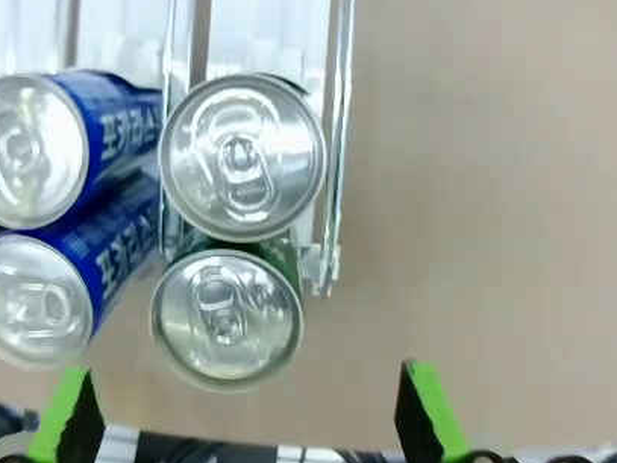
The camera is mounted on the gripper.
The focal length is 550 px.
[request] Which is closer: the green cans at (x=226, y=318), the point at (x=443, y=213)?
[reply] the green cans at (x=226, y=318)
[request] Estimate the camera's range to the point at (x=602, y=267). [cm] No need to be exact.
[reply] 33 centimeters
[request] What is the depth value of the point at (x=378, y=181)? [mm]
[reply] 313 millimeters
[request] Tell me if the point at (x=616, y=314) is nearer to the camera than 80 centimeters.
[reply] yes
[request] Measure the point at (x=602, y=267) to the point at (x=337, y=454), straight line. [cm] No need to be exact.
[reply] 33 centimeters
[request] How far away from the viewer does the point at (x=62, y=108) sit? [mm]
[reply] 161 millimeters
